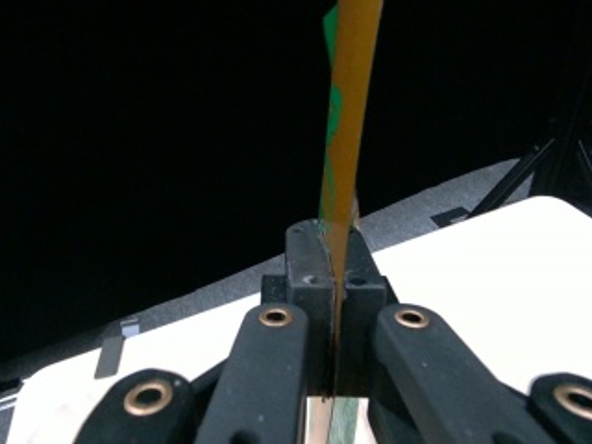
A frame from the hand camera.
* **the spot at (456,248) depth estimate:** 44 centimeters
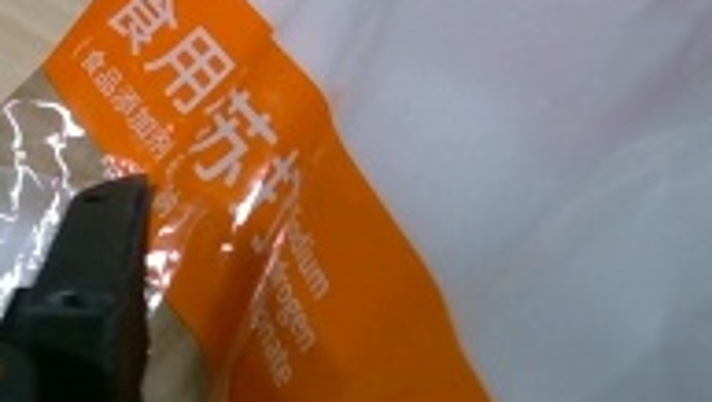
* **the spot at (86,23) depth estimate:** 14 centimeters
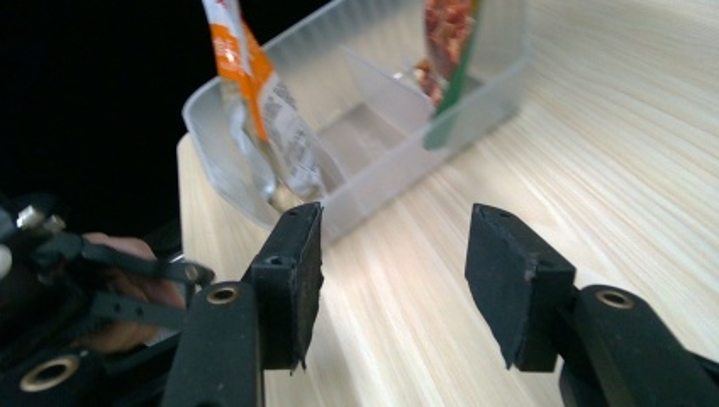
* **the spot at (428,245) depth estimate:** 25 centimeters
